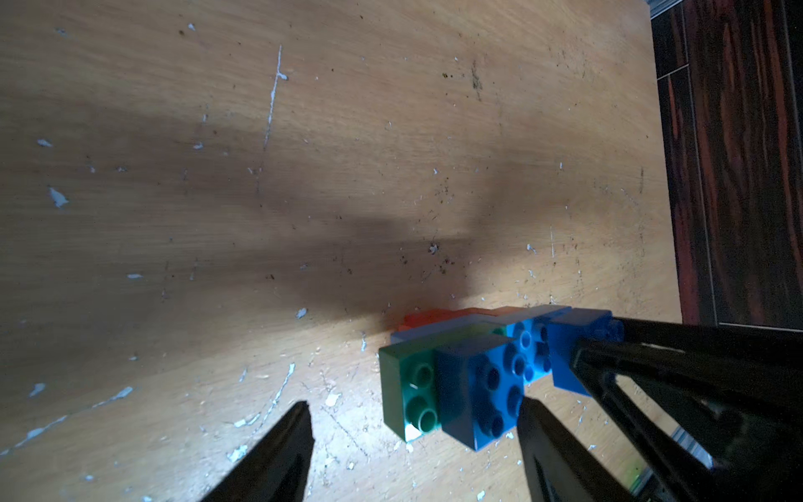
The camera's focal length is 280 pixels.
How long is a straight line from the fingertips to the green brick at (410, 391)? 0.008 m away.
